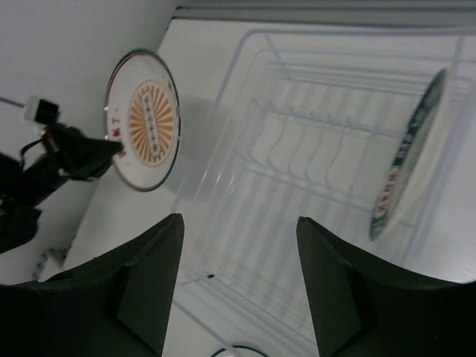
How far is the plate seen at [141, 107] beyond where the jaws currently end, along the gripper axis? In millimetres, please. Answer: 280
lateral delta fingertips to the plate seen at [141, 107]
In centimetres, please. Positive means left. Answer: 14.3
